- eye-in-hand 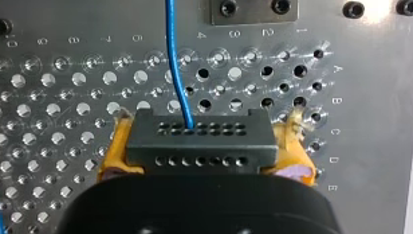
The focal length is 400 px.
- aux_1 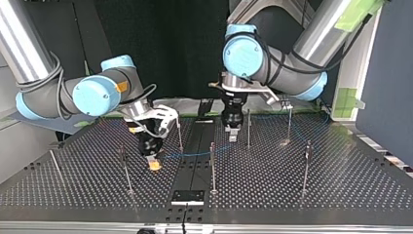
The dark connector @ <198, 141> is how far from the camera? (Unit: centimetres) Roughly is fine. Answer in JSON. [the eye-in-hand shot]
{"value_cm": 12}
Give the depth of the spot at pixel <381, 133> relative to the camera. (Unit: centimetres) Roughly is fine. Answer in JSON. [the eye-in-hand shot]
{"value_cm": 26}
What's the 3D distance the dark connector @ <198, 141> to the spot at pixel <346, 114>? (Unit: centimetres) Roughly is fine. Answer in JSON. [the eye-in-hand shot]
{"value_cm": 17}
